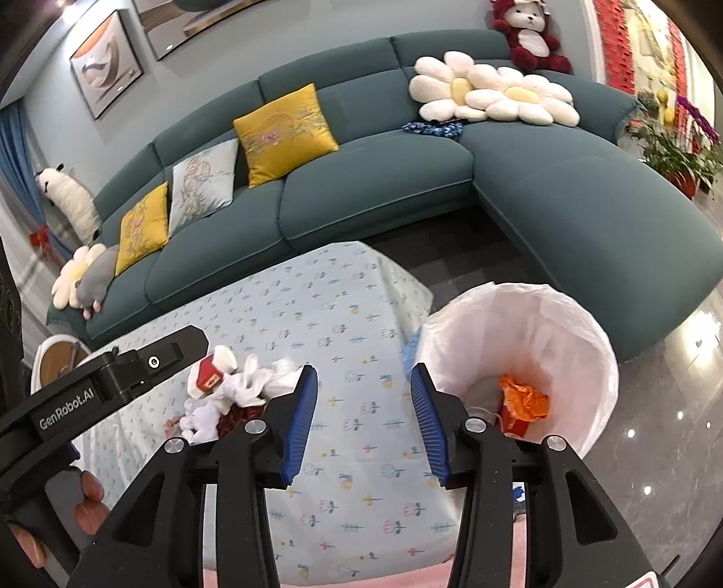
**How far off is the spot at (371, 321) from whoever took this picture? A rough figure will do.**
41 cm

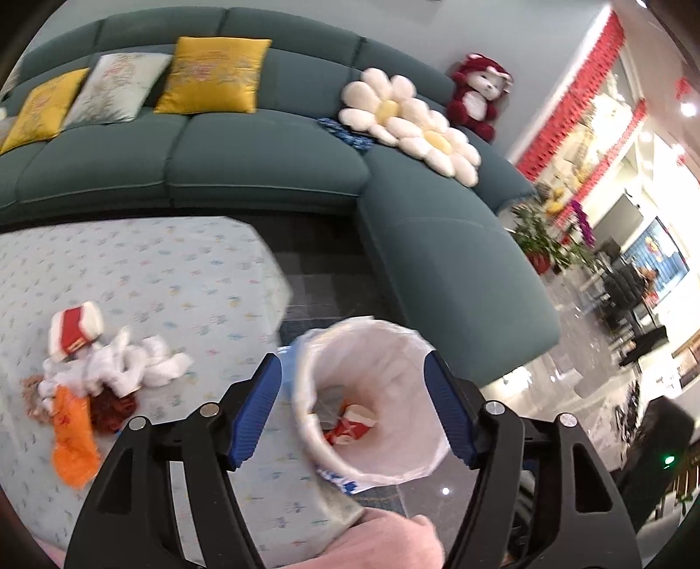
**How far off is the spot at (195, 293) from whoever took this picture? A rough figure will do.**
35 cm

